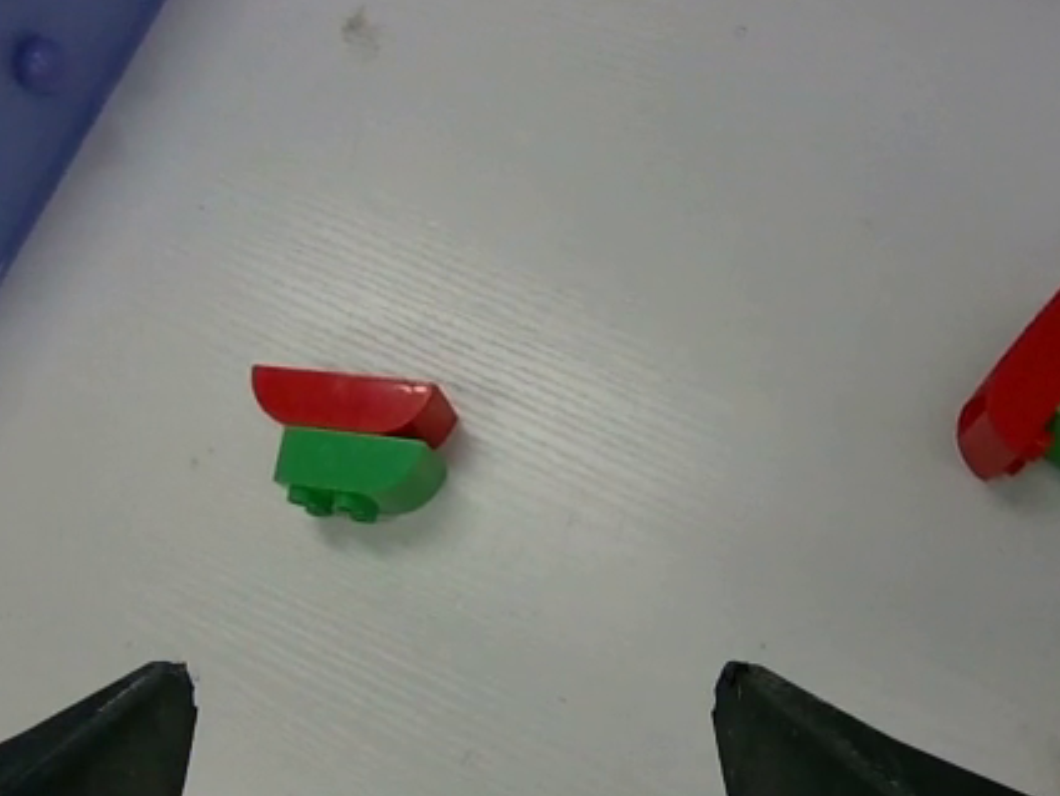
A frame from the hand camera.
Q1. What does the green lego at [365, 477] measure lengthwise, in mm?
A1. Approx. 52 millimetres.

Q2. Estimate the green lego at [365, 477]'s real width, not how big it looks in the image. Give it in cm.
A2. Approx. 2.7 centimetres.

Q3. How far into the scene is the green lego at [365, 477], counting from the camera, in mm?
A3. Approx. 304 millimetres.

